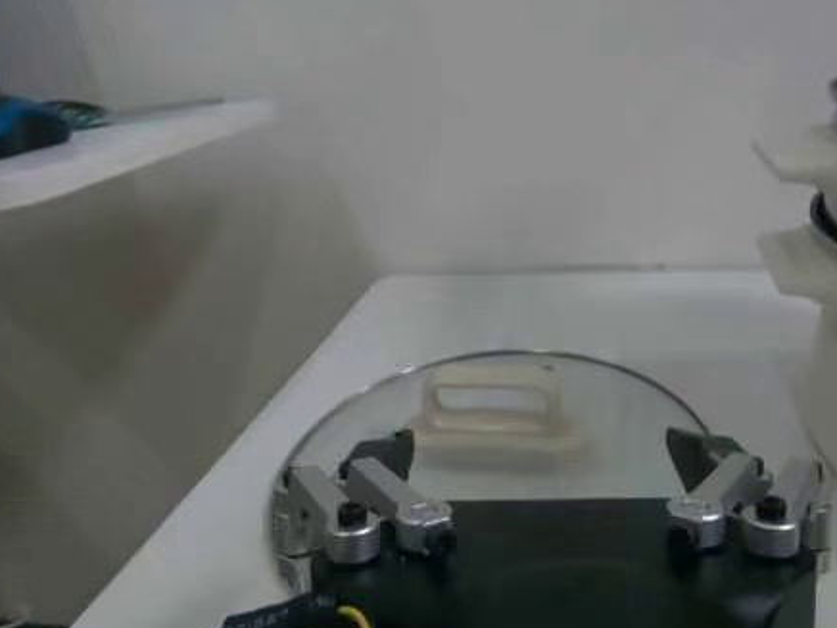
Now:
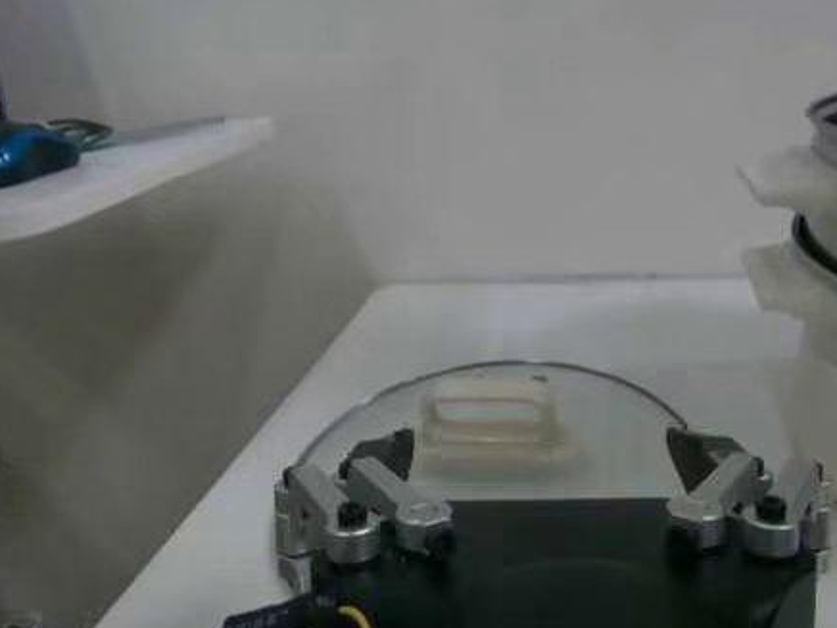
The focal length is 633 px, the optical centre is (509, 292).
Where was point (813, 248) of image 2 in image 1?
[834, 230]
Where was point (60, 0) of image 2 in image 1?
out of view
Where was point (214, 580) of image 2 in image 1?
[204, 570]
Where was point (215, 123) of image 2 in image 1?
[214, 104]
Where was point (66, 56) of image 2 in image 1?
[62, 37]
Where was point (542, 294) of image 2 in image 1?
[546, 284]
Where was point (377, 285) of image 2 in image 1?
[378, 273]
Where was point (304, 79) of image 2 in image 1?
[305, 62]
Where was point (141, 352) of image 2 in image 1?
[137, 341]
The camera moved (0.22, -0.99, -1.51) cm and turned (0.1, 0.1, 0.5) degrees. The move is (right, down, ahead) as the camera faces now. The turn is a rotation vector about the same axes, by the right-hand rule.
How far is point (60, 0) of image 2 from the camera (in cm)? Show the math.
Same point in image 1: out of view, so can't triangulate
Estimated depth: about 68.5 cm
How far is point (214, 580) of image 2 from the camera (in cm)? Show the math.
Same point in image 1: (204, 570)
Lens distortion: small
Corrected for the turn = (204, 570) rotated by (-0.1, -0.1, -0.5) degrees = (205, 574)
Parallax in x = 205 - 214 = -9 px, too small to triangulate
Estimated depth: about 36.0 cm
